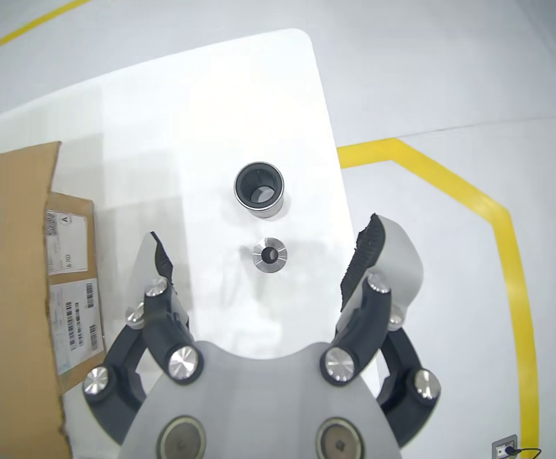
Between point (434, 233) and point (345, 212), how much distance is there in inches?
31.36

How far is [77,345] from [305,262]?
29.6 cm

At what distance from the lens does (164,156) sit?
0.973 feet

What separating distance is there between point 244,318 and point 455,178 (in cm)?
104.4

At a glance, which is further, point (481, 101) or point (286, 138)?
point (481, 101)

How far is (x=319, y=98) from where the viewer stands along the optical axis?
0.927ft

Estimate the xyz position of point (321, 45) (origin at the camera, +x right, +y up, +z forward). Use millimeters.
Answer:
(257, 852, 968)

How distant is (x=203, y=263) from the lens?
0.278 meters

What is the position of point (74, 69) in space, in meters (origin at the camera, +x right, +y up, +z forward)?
(-1.135, 0.877, 1.105)

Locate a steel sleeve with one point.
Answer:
(258, 189)

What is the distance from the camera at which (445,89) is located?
88.1 centimetres

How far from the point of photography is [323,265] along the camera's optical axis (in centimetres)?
26.4

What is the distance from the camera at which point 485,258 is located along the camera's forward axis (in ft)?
2.546

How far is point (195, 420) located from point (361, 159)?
0.980m

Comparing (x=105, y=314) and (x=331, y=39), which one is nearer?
(x=105, y=314)

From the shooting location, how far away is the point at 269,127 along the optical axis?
286 millimetres

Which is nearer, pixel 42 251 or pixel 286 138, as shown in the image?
pixel 42 251

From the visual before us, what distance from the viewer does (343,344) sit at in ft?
0.205

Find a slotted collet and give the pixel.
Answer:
[269,254]
